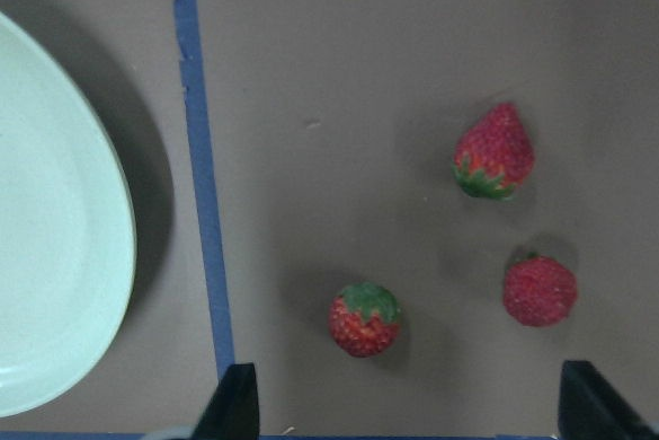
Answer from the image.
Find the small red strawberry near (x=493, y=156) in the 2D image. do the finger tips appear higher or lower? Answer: In the 2D image, the finger tips appear lower than the small red strawberry near (x=493, y=156).
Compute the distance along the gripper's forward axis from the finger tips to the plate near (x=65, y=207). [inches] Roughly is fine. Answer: About 3 inches, forward only.
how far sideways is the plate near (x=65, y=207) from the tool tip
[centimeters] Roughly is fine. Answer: 15 centimeters left to line up with the plate near (x=65, y=207).
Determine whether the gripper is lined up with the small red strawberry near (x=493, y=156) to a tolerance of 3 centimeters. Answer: No.
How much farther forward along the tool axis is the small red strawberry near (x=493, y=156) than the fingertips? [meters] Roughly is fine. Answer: It's 0.06 meters.
